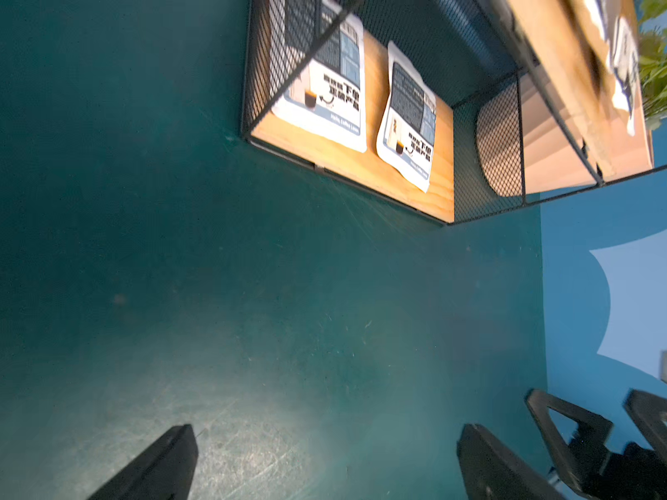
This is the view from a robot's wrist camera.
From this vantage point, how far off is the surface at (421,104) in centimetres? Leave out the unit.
31.9
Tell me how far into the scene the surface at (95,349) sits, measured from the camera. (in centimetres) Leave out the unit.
14.3
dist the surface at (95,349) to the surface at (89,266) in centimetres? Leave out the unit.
4.1
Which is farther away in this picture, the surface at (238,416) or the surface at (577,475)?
surface at (577,475)
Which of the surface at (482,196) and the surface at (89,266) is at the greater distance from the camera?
surface at (482,196)
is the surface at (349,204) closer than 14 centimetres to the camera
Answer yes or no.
No
